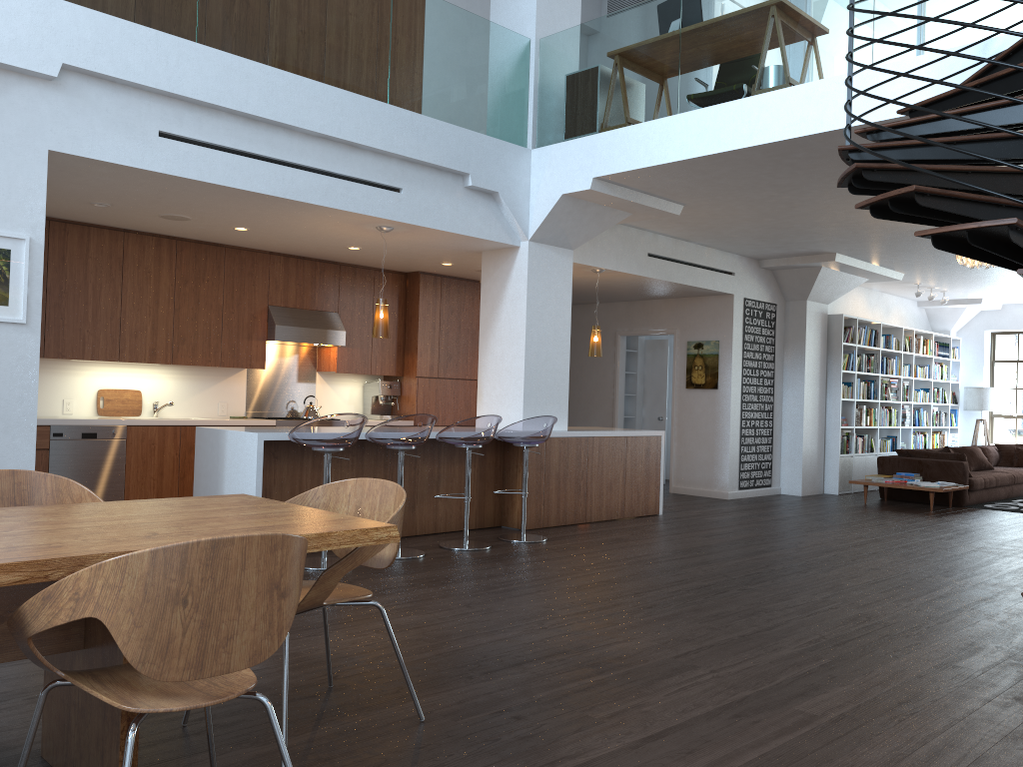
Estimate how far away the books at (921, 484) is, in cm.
1050.7
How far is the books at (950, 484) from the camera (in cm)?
1064.0
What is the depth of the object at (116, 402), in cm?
797.9
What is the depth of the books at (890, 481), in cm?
1079.9
